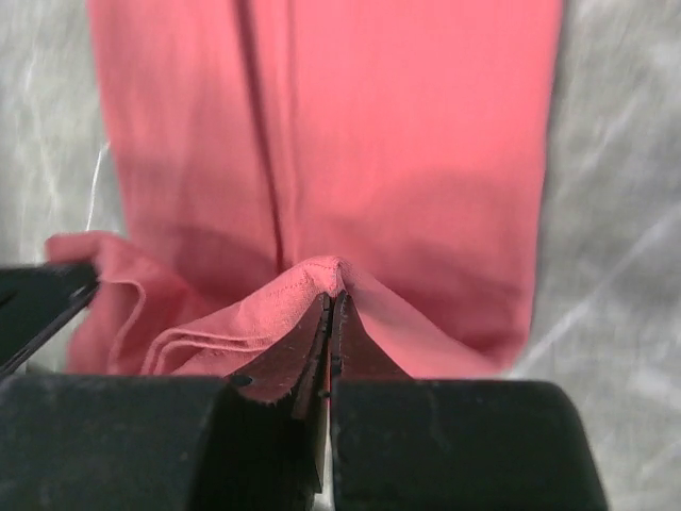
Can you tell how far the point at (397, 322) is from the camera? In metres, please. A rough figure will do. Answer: Roughly 0.18 m from the viewpoint.
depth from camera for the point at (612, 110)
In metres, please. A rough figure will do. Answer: Maybe 0.17 m.
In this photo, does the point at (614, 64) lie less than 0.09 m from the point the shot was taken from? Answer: no
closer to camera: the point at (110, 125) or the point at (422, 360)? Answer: The closer one is the point at (422, 360).
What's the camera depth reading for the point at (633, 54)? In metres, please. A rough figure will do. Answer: 0.16 m or so.
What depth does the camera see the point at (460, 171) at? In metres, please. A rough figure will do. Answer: Approximately 0.19 m.
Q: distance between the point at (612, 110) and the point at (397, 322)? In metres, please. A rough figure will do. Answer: My estimate is 0.12 m.
